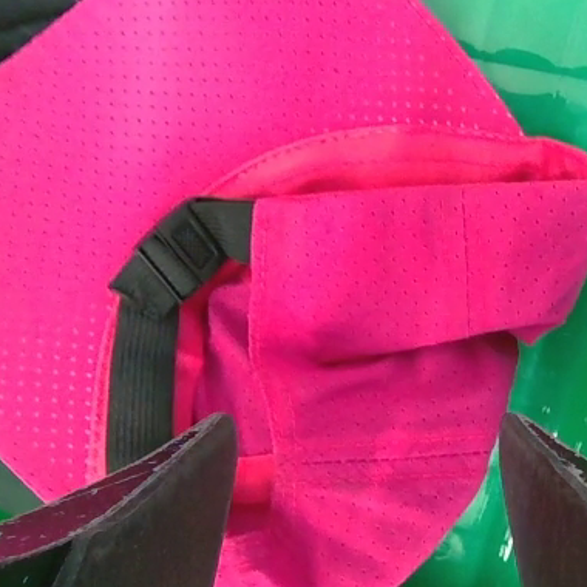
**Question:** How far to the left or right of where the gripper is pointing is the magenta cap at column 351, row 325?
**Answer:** Left: 0.5cm.

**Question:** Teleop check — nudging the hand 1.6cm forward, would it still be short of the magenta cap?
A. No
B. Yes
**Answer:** B.

